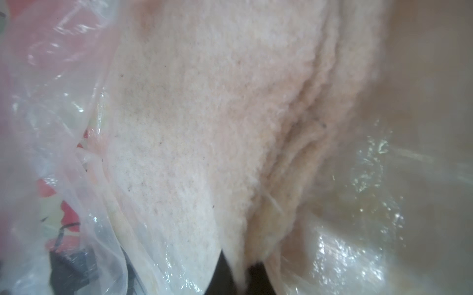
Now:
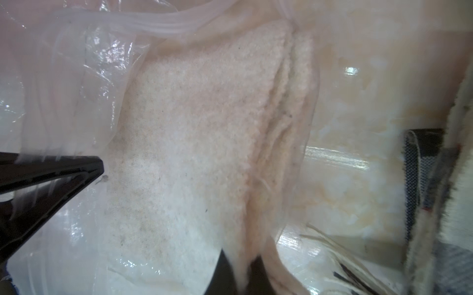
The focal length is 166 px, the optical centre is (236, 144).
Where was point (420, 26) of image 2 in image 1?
out of view
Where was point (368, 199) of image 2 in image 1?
out of view
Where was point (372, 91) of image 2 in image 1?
out of view
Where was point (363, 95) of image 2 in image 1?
out of view
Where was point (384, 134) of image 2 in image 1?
out of view
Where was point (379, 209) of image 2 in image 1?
out of view
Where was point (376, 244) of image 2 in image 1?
out of view
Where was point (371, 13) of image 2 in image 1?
out of view
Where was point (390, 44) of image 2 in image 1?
out of view
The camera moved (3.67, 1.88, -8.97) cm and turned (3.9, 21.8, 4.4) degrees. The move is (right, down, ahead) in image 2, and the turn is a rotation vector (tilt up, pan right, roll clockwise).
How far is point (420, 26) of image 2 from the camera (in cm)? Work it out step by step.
Match in image 1: out of view, so can't triangulate
Depth ~ 15.9 cm
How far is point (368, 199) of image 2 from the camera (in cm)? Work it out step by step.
Match in image 1: out of view, so can't triangulate
Depth ~ 17.2 cm
